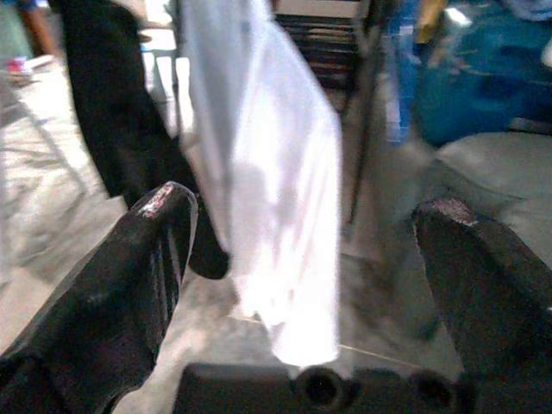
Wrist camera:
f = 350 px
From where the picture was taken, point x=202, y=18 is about 0.505m away.
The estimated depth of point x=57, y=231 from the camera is 1.125m.
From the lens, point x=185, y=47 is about 0.561m away.
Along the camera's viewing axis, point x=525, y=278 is 0.063m out.
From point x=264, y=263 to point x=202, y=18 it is 0.391m.
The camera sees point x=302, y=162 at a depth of 0.453m.
